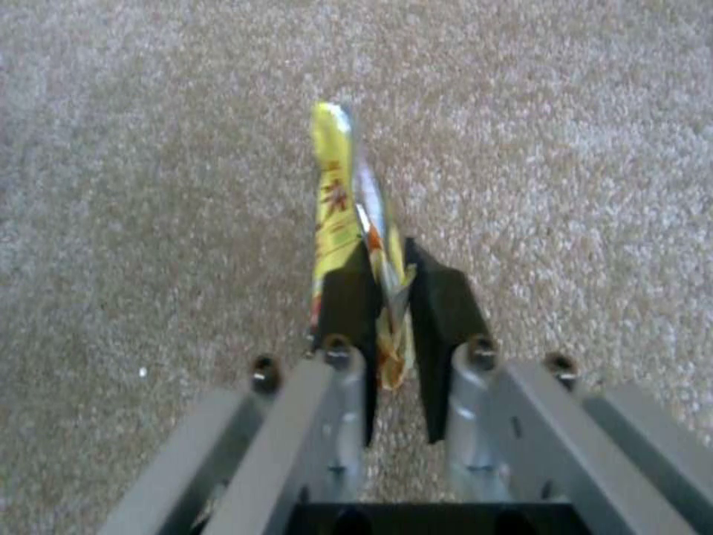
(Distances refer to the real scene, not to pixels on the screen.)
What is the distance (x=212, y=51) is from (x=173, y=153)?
0.055 meters

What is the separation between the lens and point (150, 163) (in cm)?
17.3

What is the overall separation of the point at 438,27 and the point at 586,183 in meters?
0.099

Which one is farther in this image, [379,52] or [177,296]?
[379,52]

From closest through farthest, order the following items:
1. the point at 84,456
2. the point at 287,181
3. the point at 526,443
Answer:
the point at 526,443 < the point at 84,456 < the point at 287,181

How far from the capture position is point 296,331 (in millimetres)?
141

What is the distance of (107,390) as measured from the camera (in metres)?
0.135

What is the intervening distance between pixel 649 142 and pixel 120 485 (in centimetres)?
24.0

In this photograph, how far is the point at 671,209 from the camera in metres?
0.150

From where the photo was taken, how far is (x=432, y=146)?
168 millimetres

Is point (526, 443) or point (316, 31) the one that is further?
point (316, 31)

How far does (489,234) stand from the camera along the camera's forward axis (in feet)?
0.494

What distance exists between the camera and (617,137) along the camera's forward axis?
0.541 ft

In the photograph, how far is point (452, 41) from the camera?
19.2 cm

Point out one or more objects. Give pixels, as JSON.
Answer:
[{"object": "yellow wrapper", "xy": [334, 186]}]

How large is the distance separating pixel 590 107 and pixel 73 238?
0.244 meters

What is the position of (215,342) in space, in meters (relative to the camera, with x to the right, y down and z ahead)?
(-0.055, 0.022, 0.140)

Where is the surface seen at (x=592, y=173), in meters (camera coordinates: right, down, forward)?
(0.104, -0.031, 0.159)
